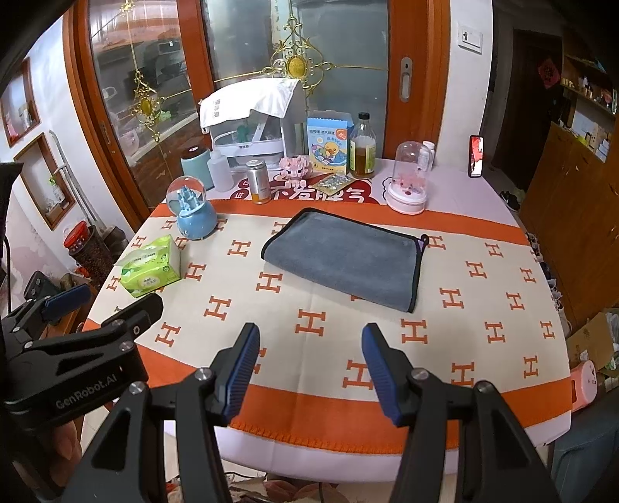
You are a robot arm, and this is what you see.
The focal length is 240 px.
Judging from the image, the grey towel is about 12 inches long.
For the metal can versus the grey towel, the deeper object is the metal can.
